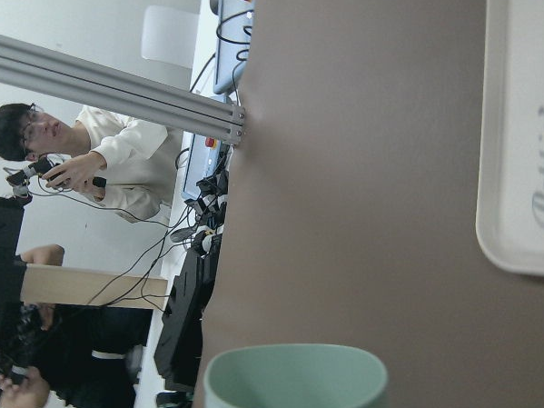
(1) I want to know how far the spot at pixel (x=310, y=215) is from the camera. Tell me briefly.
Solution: The depth of the spot at pixel (x=310, y=215) is 54.5 centimetres.
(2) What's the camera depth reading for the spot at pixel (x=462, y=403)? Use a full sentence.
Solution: The spot at pixel (x=462, y=403) appears at a camera distance of 32.4 centimetres.
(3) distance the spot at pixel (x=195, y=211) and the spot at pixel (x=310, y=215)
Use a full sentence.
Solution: The spot at pixel (x=195, y=211) and the spot at pixel (x=310, y=215) sit about 57.4 centimetres from each other.
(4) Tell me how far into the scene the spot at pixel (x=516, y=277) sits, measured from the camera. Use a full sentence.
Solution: The distance from the camera to the spot at pixel (x=516, y=277) comes out to 30.8 centimetres.
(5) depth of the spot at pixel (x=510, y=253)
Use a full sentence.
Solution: Relative to the camera, the spot at pixel (x=510, y=253) sits at a depth of 31.0 centimetres.
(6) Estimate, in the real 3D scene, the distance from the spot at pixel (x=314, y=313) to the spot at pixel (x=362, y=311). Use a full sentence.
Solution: The spot at pixel (x=314, y=313) and the spot at pixel (x=362, y=311) sit about 8.1 centimetres from each other.
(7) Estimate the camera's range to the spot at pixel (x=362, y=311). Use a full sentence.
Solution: The scene depth at the spot at pixel (x=362, y=311) is 43.3 centimetres.
